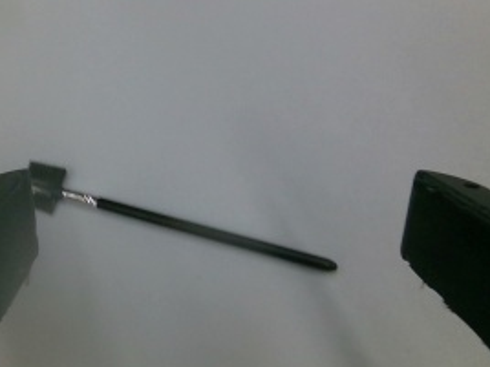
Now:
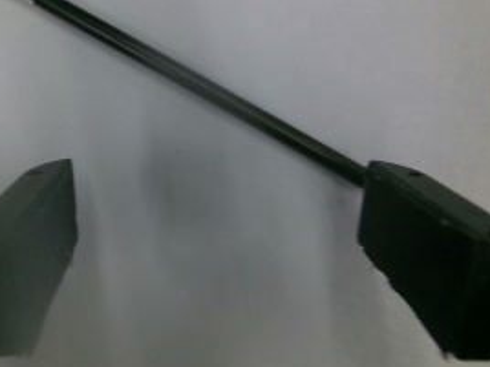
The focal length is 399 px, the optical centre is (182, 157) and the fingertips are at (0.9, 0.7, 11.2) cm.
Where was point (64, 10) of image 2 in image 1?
[116, 207]
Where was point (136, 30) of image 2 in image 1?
[170, 212]
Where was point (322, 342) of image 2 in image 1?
out of view
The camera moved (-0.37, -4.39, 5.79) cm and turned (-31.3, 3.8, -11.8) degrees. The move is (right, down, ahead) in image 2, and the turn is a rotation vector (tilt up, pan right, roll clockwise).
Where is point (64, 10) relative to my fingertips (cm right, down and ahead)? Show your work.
Match in image 1: (116, 207)
Lens distortion: small
Without the rotation = (116, 207) rotated by (31.3, -3.8, 11.8) degrees = (95, -42)
Disparity in y = -42 - 10 = -52 px
Pixels from centre = -42 - 157 = -199 px
Depth = (focal length * move down - pixels from centre * move ahead) / disparity = (399 * (-4.39) - (-199) * 5.79) / (-52) = (-1751.61 - (-1152.21)) / (-52) = -599.4 / (-52) = 11.5 cm
Right of the camera = (x - centre x) * depth / focal length = (64 - 182) * 11.5 / 399 = -3.4 cm
Down from the camera = (y - centre y) * depth / focal length = (10 - 157) * 11.5 / 399 = -4.2 cm
From the fingertips = (right, down, depth) - fingertips = (-3.4, -4.2, 11.5) - (0.9, 0.7, 11.2) = (-4.3, -4.9, 0.3) cm
Between the fingers? no
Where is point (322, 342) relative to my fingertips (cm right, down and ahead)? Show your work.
Match in image 1: out of view, so can't triangulate
Depth ≈ 12.4 cm
Right of the camera = (x - centre x) * depth / focal length = (322 - 182) * 12.4 / 399 = 4.4 cm
Down from the camera = (y - centre y) * depth / focal length = (342 - 157) * 12.4 / 399 = 5.7 cm
From the fingertips = (right, down, depth) - fingertips = (4.4, 5.7, 12.4) - (0.9, 0.7, 11.2) = (3.5, 5.0, 1.2) cm
Between the fingers? no
